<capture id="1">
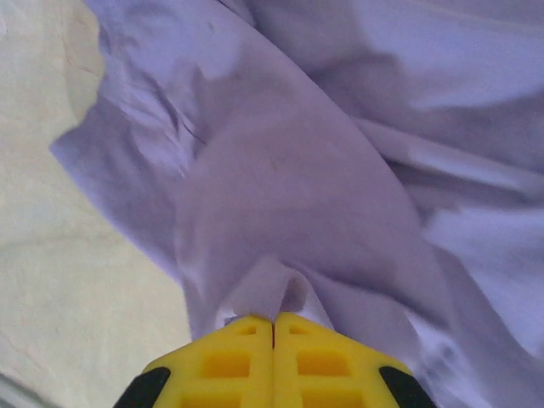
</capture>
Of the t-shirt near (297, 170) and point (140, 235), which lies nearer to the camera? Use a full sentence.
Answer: Measured from the camera, the closer of the t-shirt near (297, 170) and point (140, 235) is the t-shirt near (297, 170).
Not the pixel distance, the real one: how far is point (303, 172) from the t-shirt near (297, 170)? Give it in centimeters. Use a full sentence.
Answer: Point (303, 172) and the t-shirt near (297, 170) are 0.3 centimetres apart.
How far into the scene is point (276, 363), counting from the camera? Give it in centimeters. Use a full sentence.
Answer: The depth of point (276, 363) is 6.5 centimetres.
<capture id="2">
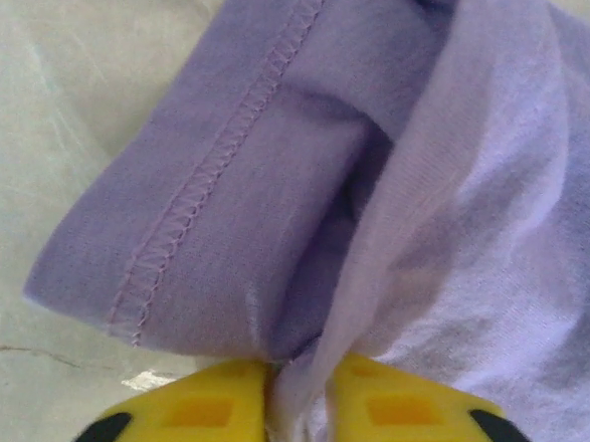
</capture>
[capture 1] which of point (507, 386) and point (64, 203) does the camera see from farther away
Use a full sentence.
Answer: In terms of distance to the camera, between point (507, 386) and point (64, 203) the larger belongs to point (64, 203).
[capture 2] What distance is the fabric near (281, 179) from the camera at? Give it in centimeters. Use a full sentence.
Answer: The fabric near (281, 179) sits 8.3 centimetres from the camera.
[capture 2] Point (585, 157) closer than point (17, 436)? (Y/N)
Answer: N
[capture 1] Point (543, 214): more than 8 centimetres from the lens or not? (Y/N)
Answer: Y
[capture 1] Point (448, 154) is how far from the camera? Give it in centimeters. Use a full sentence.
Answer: The distance from the camera to point (448, 154) is 14.5 centimetres.
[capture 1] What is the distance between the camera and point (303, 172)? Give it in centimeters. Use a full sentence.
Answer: Looking through the camera, point (303, 172) is about 14.5 centimetres away.
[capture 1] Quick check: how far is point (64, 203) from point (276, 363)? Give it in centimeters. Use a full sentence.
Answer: A straight line from point (64, 203) to point (276, 363) would be 22.0 centimetres long.
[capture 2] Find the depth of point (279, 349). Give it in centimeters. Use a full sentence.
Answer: The camera is separated from point (279, 349) by 8.4 centimetres.
